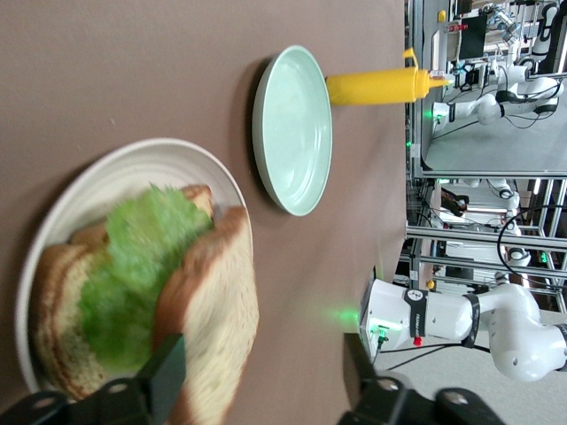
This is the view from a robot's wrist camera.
Find which of the spot at pixel (308, 376) and the spot at pixel (254, 136) lies farther from the camera. -> The spot at pixel (308, 376).
What distance separates the spot at pixel (163, 243) from the camera? -> Roughly 20.8 centimeters.
Which one is farther, camera-wise: the spot at pixel (128, 387) or the spot at pixel (267, 83)? -> The spot at pixel (267, 83).
